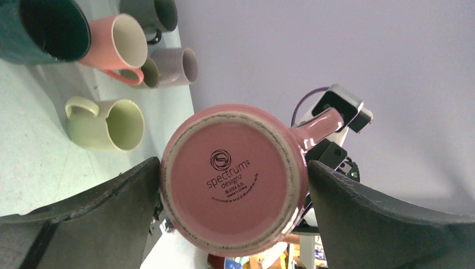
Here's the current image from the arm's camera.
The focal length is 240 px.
(1) I need the actual distance from the dark teal cup at pixel (45, 32) to the dark grey mug at pixel (154, 12), not the on-screen one.
A. 108mm B. 356mm C. 197mm D. 60mm
Solution: C.
(2) Could you tell me the width of the pink cup at pixel (234, 179)?
A. 20mm B. 11mm C. 40mm D. 77mm
Solution: D.
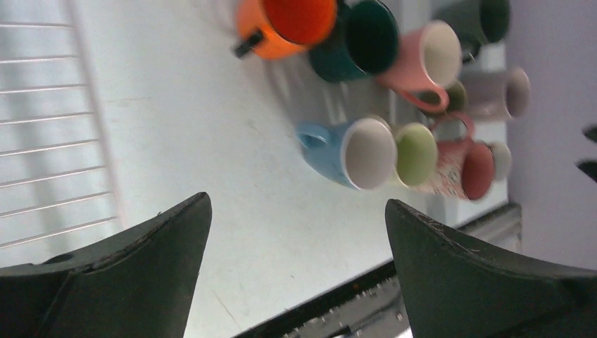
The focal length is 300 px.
(3) I need the actual distance from the light blue mug at pixel (357, 165) to the pink mug at pixel (424, 70), not the on-screen one.
A. 97mm B. 217mm C. 145mm
Solution: C.
(4) Could you tell me the width of the light blue mug at pixel (357, 165)?
A. 43mm B. 71mm
Solution: B.
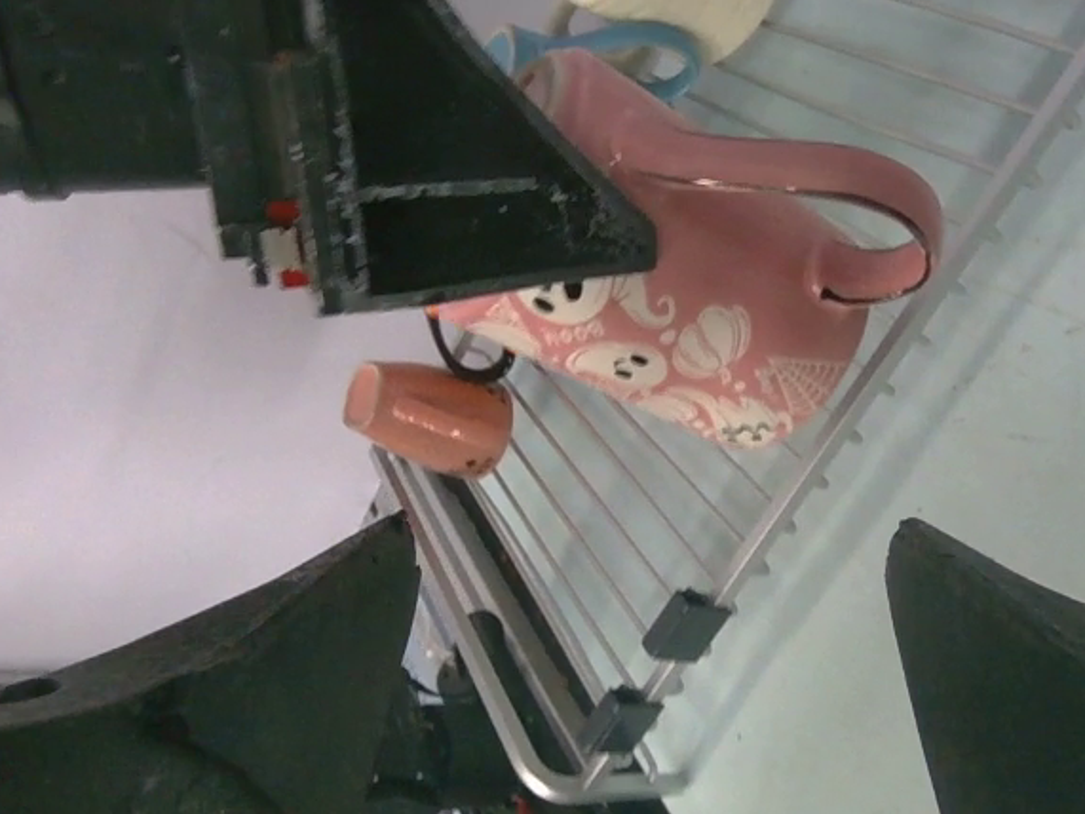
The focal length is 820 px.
(5) Could you tell me the width of the mug at pixel (436, 417)?
A. 58mm B. 33mm C. 19mm
Solution: A.
